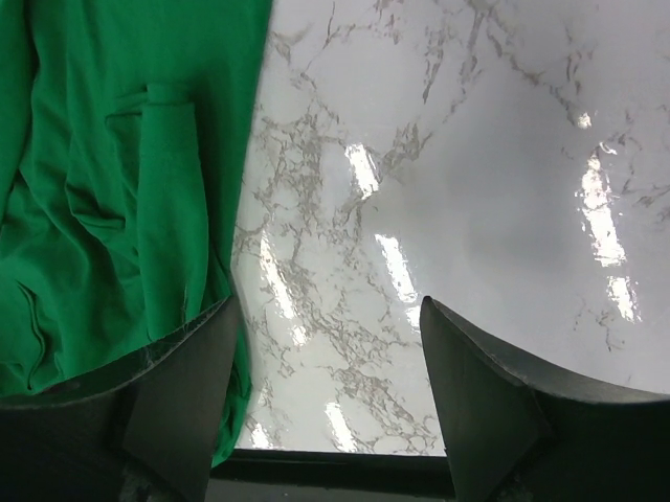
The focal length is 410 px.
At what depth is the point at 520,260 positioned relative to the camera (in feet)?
0.540

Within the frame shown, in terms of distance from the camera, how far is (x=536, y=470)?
0.215ft

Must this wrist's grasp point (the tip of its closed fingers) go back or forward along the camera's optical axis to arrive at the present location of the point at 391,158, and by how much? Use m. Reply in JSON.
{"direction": "forward", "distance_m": 0.023}

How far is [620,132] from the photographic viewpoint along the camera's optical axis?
137 mm

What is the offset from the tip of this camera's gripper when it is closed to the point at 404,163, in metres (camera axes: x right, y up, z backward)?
(0.032, 0.058, -0.021)

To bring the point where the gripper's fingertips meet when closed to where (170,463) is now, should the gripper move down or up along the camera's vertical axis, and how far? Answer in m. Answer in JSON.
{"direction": "down", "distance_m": 0.025}

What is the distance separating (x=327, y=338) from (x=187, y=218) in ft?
0.310

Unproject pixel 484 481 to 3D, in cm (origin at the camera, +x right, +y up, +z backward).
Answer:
(3.3, -5.0, -8.8)

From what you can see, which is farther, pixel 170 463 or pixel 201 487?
pixel 201 487

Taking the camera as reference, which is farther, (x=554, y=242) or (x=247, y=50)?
(x=247, y=50)

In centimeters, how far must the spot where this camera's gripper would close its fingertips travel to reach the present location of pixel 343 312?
6.2

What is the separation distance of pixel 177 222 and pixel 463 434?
151 mm

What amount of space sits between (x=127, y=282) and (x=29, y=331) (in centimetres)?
14.8

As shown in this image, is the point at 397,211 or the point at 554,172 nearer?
the point at 554,172

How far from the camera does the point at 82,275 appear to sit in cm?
25.2

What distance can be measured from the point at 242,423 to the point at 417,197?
0.189 m

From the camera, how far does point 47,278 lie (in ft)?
0.827

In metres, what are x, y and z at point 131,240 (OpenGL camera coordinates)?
(-0.114, 0.007, -0.230)

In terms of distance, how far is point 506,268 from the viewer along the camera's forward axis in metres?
0.168

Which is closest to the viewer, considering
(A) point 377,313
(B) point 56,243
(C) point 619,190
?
(C) point 619,190

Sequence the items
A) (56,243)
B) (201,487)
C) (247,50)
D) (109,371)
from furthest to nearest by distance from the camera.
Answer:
(56,243) > (247,50) > (201,487) > (109,371)

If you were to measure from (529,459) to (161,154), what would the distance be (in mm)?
171

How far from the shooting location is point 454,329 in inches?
4.28

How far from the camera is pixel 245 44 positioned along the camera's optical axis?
17.7 centimetres

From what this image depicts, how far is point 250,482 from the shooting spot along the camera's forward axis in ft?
0.976

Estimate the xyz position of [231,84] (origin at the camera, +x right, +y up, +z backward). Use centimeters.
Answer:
(-4.6, 7.7, -18.5)

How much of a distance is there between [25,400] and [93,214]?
21.2 cm
